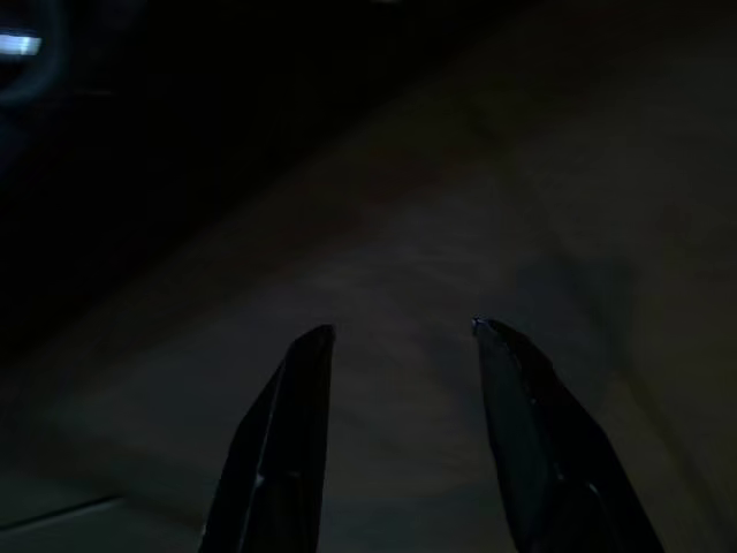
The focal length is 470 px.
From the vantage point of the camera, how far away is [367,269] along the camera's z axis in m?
0.246

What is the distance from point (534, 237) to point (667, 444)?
21.3 centimetres

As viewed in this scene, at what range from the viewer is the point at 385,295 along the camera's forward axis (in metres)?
0.257

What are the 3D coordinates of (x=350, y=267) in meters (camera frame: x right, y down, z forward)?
(-0.009, 0.001, 0.246)

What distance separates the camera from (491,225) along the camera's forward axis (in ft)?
0.725

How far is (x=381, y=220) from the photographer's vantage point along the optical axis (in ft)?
0.740

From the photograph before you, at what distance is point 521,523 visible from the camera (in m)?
0.082

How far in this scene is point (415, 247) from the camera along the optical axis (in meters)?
0.234

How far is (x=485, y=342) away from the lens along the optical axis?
0.366 ft

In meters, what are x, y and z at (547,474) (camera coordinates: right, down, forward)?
(0.027, 0.031, 0.069)

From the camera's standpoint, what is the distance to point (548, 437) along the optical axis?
7.1 centimetres

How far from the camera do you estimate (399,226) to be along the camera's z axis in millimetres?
227

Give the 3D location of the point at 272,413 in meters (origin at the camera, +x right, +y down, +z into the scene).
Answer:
(-0.016, 0.024, 0.077)
